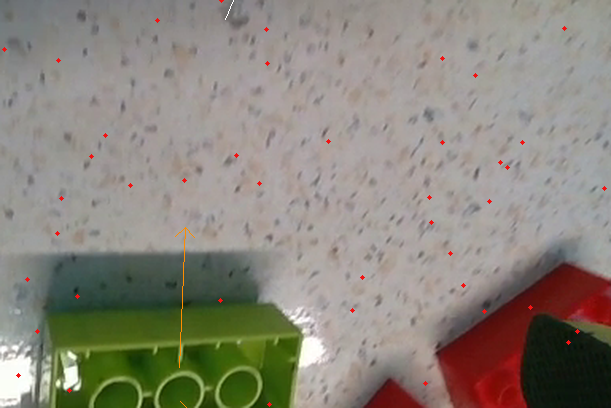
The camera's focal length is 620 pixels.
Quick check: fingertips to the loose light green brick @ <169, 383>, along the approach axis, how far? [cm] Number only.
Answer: 4.3
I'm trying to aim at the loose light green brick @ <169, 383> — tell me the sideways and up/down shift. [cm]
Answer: left by 1.5, then down by 5.8
